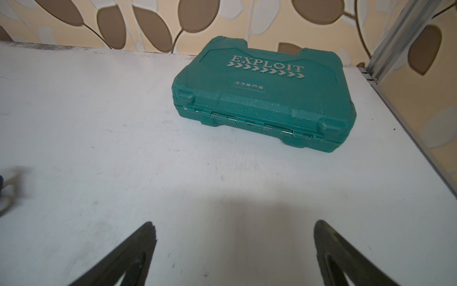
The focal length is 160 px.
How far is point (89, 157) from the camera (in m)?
0.206
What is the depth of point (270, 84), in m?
0.218
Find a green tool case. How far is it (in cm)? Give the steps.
Pixel: (262, 99)
Edges: (175, 77), (354, 106)
Size in pixels = sqrt((354 - 175)**2 + (106 - 77)**2) = 181 px
True size ~ 23.7 cm
Distance = focal length * true size / size in pixels = 160 * 23.7 / 181 = 21.0 cm
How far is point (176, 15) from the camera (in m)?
0.363
